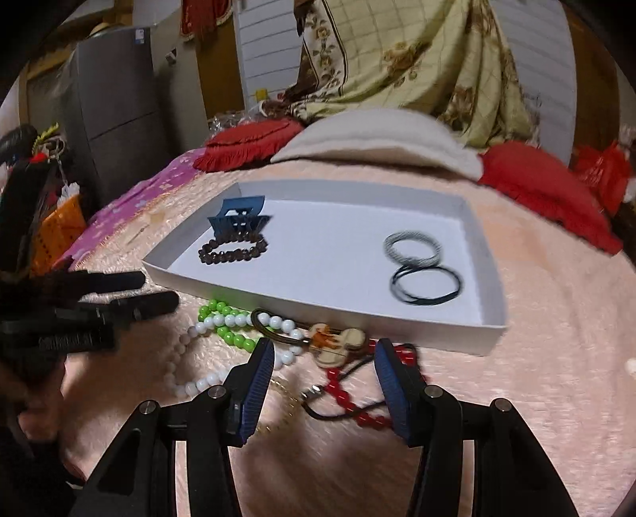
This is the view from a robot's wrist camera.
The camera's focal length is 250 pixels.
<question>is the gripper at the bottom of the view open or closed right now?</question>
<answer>it's open</answer>
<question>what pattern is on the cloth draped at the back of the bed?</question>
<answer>it has a checked grid with brown floral shapes on a pale yellow-green background.</answer>
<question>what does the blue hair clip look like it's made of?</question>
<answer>it looks like it's made of plastic.</answer>
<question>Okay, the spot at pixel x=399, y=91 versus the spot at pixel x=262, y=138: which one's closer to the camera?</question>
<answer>Between the spot at pixel x=399, y=91 and the spot at pixel x=262, y=138, the one closer to the camera is the spot at pixel x=262, y=138.</answer>
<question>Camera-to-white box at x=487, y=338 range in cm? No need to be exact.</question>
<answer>The distance between the lens and the white box at x=487, y=338 is 13 cm.</answer>
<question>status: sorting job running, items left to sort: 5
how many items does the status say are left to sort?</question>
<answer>5 items</answer>
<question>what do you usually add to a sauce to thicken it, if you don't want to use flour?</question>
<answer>cornstarch mixed with cold water</answer>
